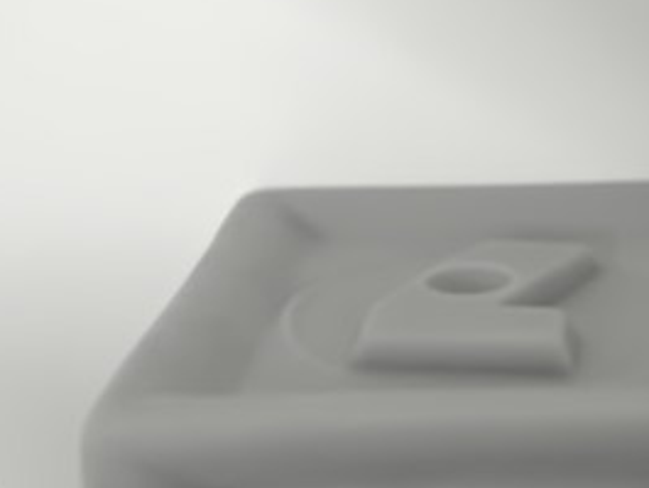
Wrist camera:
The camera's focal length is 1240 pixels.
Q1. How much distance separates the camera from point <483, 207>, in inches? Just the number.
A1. 5.2

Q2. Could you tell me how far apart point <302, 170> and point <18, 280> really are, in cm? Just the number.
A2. 3.4

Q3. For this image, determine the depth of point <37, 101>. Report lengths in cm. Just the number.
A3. 13.6

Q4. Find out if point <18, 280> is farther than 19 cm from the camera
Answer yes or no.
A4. no

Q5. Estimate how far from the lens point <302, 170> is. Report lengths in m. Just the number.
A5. 0.134

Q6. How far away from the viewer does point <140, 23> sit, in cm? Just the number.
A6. 13.2

